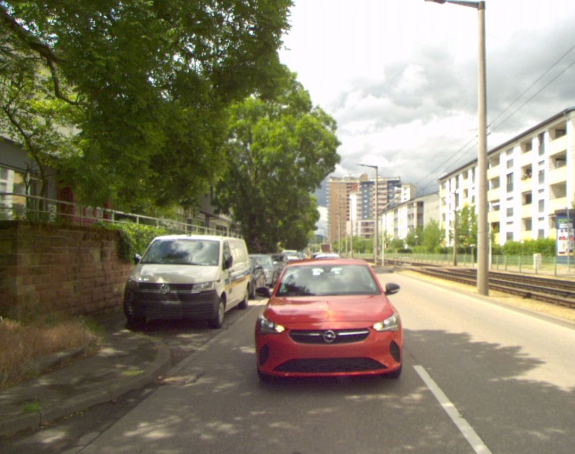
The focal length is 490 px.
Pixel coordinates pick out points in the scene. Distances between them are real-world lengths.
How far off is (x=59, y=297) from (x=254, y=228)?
1108 inches

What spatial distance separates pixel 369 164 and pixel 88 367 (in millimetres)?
42755

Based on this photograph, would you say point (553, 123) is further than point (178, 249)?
Yes

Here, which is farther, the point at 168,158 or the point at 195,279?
the point at 195,279

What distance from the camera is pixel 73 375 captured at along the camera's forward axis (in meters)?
6.31

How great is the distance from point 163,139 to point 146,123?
36.1 inches

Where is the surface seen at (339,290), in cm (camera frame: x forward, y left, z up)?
(822, -91, -107)

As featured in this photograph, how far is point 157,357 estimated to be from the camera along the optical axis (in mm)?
7384

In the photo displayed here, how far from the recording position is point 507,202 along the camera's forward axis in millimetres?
55043

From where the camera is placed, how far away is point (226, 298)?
10553 millimetres

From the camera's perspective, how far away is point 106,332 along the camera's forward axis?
965 cm

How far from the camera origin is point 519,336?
26.6 feet

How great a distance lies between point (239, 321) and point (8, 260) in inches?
212

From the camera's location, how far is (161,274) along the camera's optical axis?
32.8ft

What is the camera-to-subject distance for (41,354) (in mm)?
6181

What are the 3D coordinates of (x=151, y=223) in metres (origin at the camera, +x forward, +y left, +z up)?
(15.60, 4.07, 0.07)

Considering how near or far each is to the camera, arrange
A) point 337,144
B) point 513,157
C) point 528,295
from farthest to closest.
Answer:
1. point 513,157
2. point 337,144
3. point 528,295

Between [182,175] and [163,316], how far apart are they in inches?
114

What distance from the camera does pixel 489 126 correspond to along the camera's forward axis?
51.4 ft

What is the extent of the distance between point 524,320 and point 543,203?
41.9 m

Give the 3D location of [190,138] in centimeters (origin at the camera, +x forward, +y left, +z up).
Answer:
(656, 121, 111)

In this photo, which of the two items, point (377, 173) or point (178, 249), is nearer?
point (178, 249)

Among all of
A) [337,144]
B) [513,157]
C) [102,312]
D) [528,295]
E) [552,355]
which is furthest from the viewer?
[513,157]
